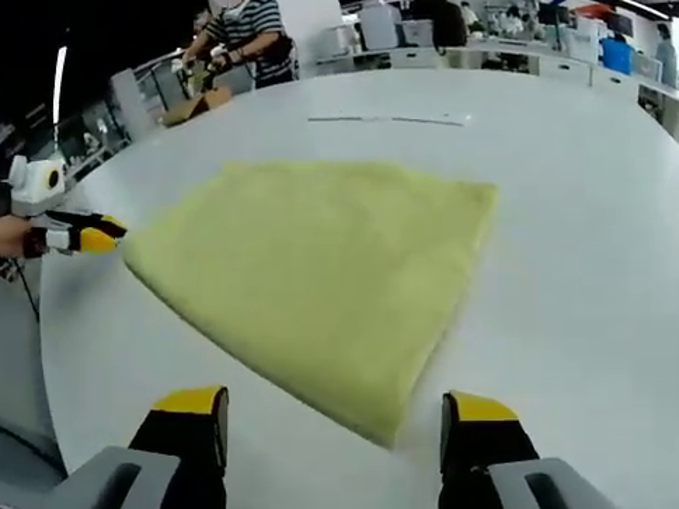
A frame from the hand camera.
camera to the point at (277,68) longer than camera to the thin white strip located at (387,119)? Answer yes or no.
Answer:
yes
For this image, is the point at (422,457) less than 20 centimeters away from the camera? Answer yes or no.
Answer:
yes
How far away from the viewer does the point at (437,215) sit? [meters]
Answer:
about 0.218 meters
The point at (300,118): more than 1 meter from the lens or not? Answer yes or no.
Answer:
no
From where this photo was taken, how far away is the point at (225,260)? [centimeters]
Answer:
about 23.8 centimeters
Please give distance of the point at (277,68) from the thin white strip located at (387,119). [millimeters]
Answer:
about 1308 millimeters
